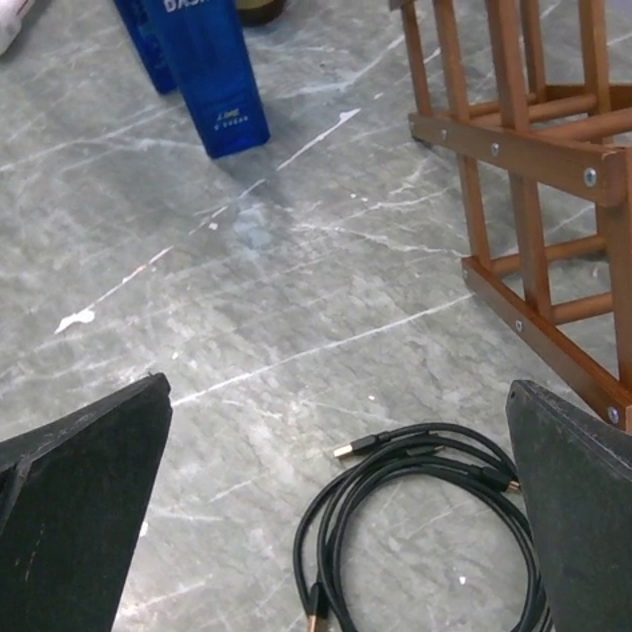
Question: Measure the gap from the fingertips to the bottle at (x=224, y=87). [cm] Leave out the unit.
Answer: 38.1

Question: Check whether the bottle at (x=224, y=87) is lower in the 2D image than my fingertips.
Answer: no

